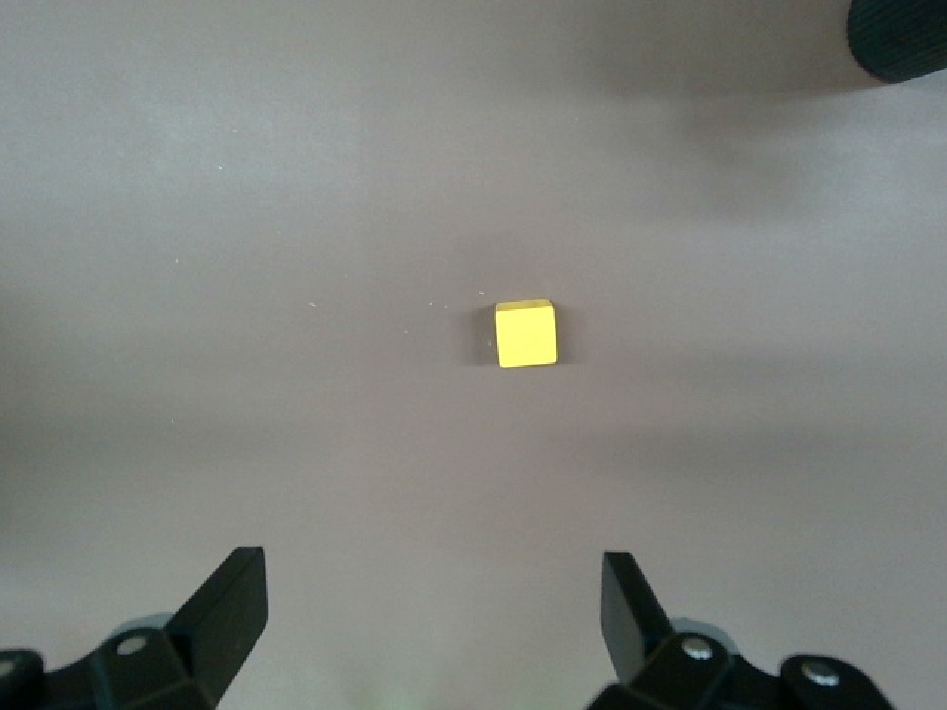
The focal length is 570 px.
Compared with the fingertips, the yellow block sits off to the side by 5.2 cm right.
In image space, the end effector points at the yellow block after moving up.
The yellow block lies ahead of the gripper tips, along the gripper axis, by 30.4 cm.
